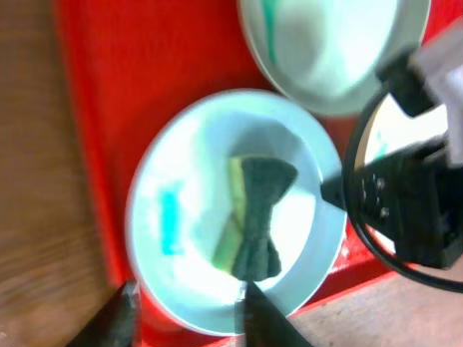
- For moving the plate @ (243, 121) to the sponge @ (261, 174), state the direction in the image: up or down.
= down
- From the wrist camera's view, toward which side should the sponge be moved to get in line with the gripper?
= left
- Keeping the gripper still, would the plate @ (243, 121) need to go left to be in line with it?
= Yes.
